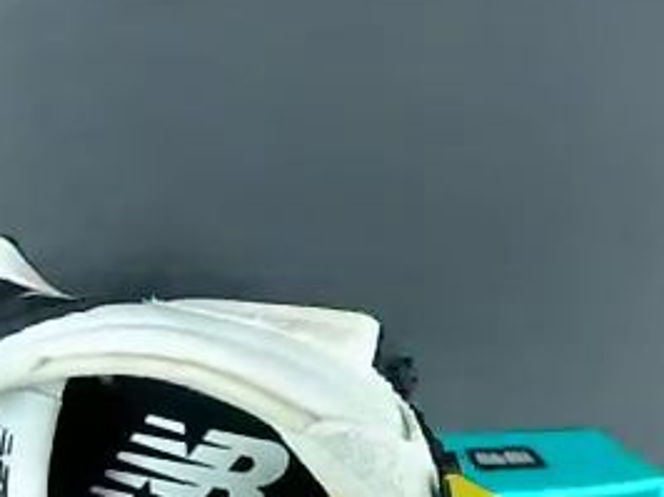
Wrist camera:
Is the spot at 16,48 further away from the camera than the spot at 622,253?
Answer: yep
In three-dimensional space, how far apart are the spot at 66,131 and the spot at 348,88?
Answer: 28.7 cm
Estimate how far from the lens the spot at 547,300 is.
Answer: 43.1 cm
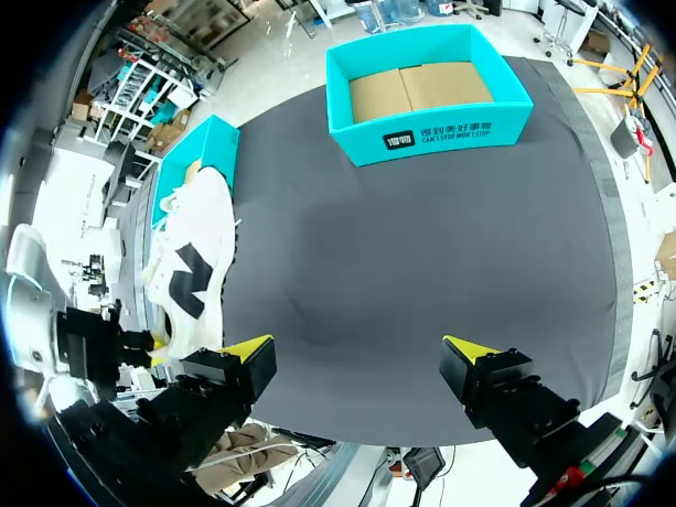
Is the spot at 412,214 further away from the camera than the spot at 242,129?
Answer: nope
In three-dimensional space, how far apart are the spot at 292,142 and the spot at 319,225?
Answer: 26.0 cm
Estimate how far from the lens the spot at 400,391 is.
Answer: 40.8 cm
